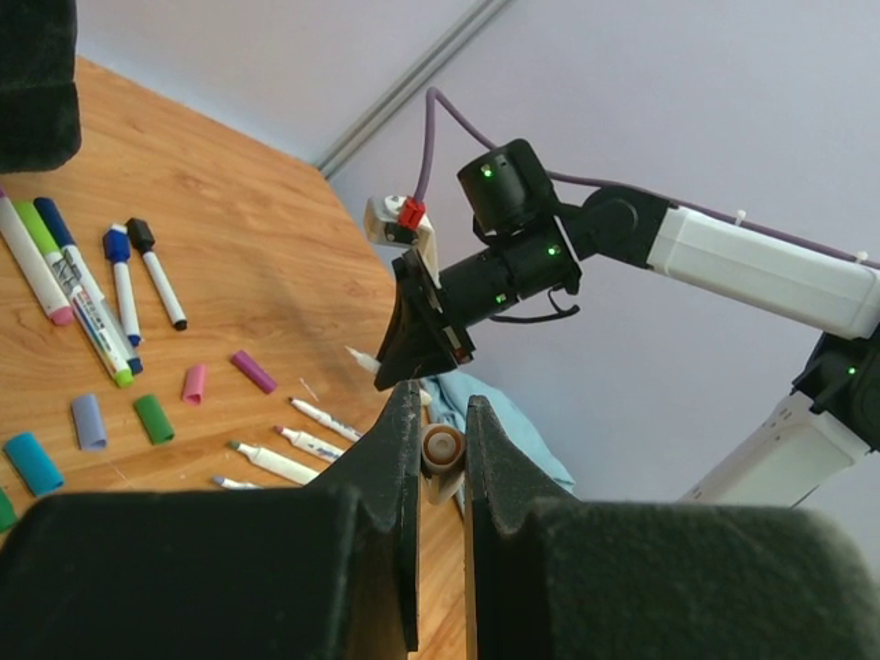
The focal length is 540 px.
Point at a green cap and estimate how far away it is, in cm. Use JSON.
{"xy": [151, 413], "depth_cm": 32.3}
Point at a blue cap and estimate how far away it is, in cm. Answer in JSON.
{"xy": [44, 205], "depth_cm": 35.7}
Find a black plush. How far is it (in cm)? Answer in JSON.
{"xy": [41, 138], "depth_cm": 29.7}
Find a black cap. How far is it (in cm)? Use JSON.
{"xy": [142, 239], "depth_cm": 41.3}
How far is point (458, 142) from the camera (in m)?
0.896
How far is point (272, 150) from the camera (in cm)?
80.7
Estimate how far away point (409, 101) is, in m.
0.922
